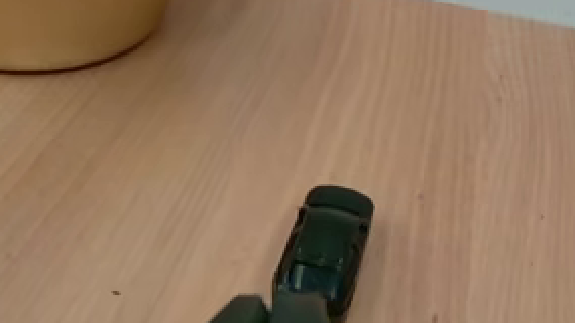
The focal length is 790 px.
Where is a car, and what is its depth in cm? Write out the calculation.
Pixel: (325, 249)
Endpoints: (288, 237), (360, 263)
Span in the image = sqrt((360 - 288)^2 + (263 - 237)^2) = 77 px
True span ≈ 2.7 cm
Distance = focal length * true span / span in the image = 790 * 2.7 / 77 = 27.7 cm
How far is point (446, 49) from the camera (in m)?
0.439
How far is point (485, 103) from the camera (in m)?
0.401
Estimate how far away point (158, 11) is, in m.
0.397
